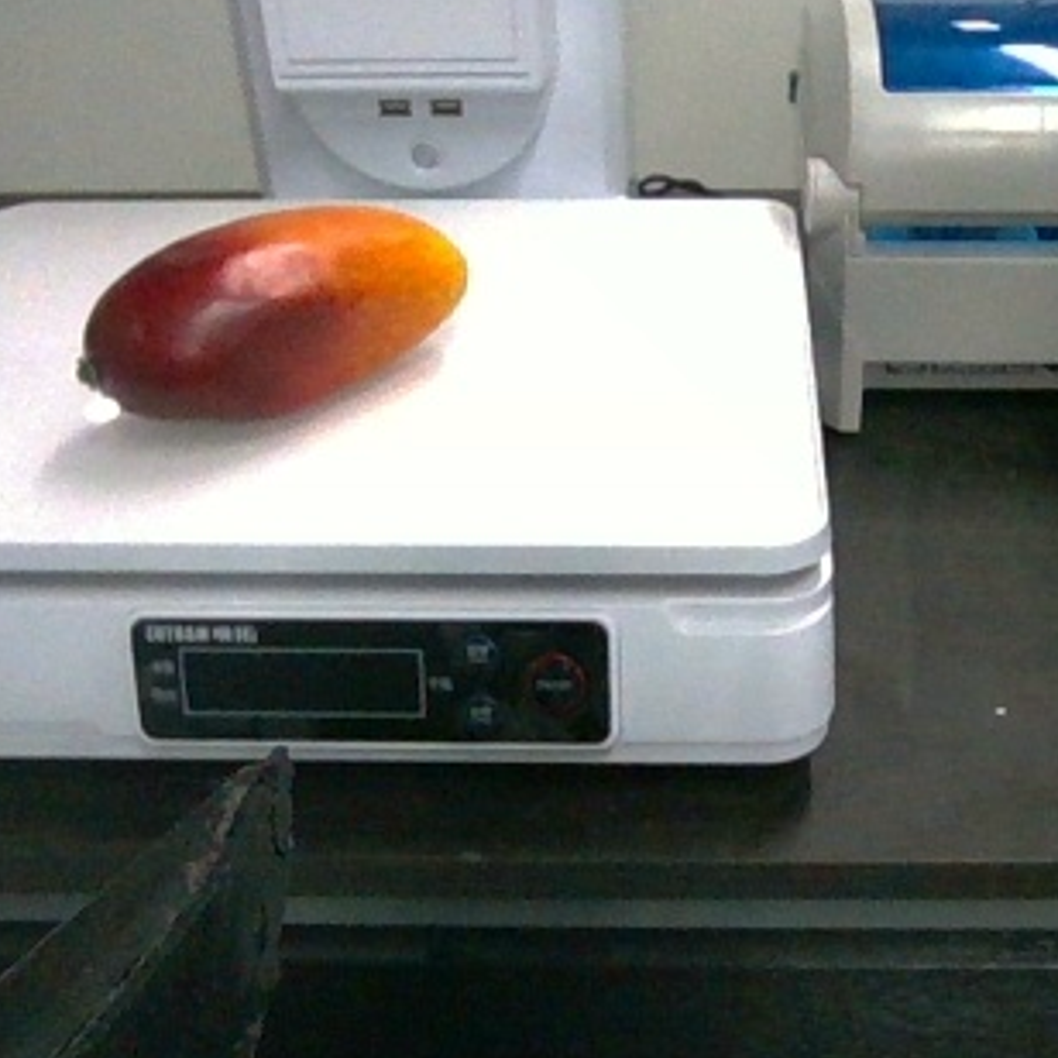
Does the mango at [273, 310] have a width larger than 130 mm? (Y/N)
N
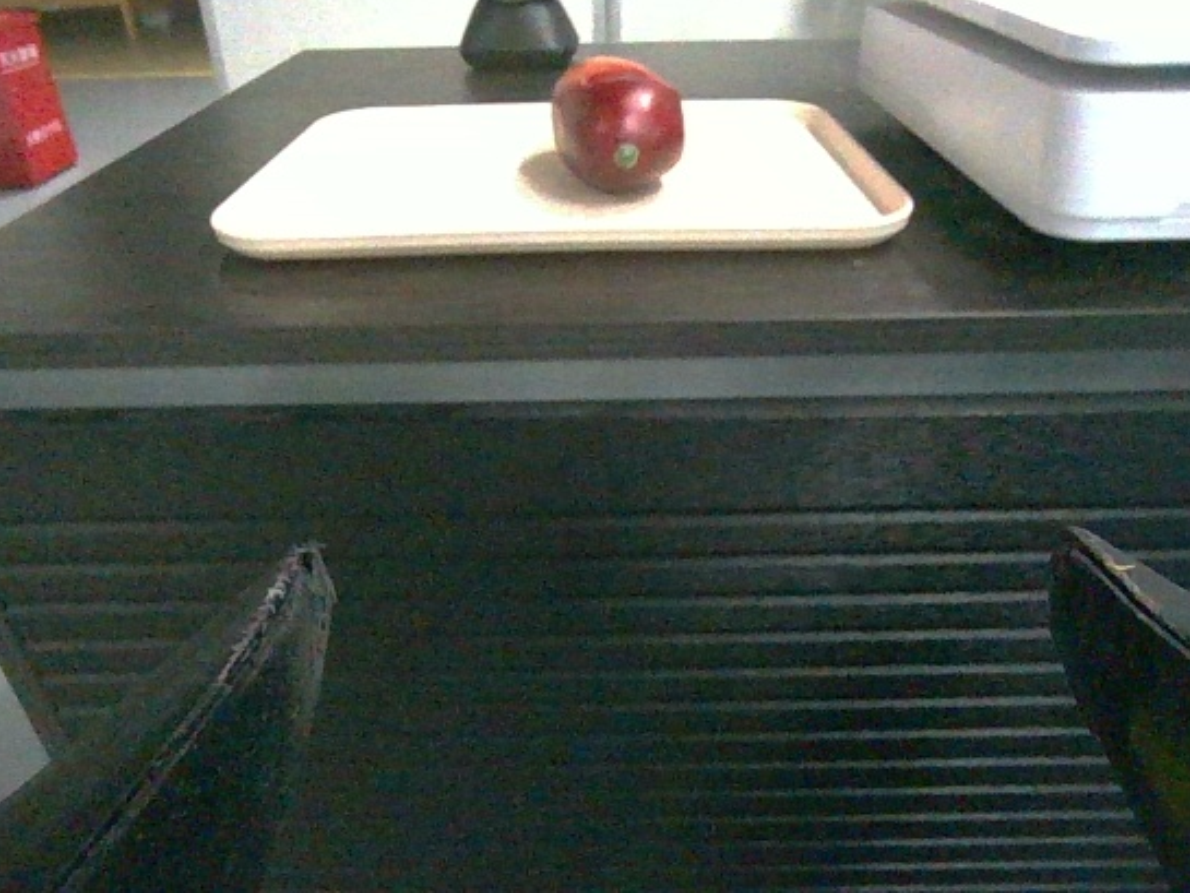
Does the dark red mango at [616, 125] have a width larger than 90 mm? (Y/N)
N
